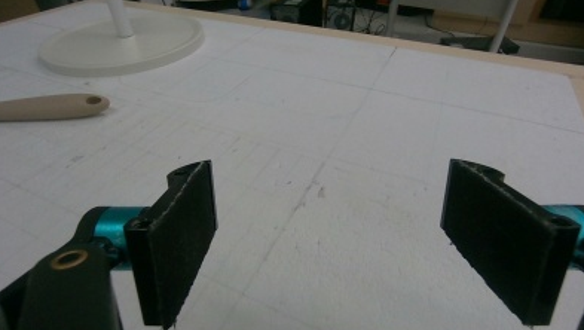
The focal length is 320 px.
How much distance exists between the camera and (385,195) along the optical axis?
226 mm

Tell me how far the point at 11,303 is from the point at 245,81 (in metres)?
0.323

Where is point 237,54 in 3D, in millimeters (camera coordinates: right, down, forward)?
(-71, -143, 420)

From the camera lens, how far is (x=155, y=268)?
6.6 centimetres

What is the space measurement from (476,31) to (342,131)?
2403 millimetres

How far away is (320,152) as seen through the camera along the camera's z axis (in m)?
0.263

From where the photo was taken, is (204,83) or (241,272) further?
(204,83)

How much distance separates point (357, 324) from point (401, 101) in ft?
0.755

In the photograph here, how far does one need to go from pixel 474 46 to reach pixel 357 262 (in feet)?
7.389

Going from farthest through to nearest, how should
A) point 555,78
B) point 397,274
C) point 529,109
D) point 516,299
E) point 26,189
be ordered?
point 555,78 > point 529,109 > point 26,189 > point 397,274 > point 516,299

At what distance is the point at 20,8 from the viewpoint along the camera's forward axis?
1587 mm

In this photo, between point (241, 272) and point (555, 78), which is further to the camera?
point (555, 78)

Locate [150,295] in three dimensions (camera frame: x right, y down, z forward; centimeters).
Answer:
(-2.9, 2.7, 6.7)

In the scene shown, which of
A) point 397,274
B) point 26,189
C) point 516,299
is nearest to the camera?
point 516,299

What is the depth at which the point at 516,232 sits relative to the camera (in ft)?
0.240

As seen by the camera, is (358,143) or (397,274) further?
(358,143)

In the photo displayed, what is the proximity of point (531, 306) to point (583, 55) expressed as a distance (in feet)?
8.694

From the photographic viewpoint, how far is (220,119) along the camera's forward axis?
0.302 meters

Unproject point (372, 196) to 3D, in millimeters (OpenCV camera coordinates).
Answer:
(56, 22, 224)

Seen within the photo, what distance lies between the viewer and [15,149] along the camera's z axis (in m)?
0.273

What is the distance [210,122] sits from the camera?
0.978 feet

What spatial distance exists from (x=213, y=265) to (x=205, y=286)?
13 mm

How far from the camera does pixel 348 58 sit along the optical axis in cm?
40.3
